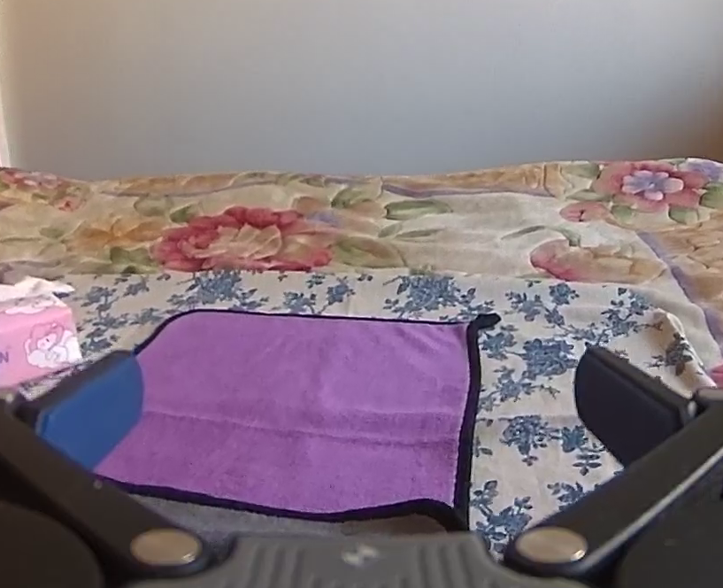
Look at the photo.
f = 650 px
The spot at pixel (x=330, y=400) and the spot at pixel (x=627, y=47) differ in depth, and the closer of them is the spot at pixel (x=330, y=400).
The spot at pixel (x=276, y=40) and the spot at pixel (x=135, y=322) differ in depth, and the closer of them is the spot at pixel (x=135, y=322).
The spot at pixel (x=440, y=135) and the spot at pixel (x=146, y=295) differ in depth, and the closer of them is the spot at pixel (x=146, y=295).
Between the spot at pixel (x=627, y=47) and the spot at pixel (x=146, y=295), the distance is 1.460 meters.
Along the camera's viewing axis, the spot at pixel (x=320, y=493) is 0.366 meters out.
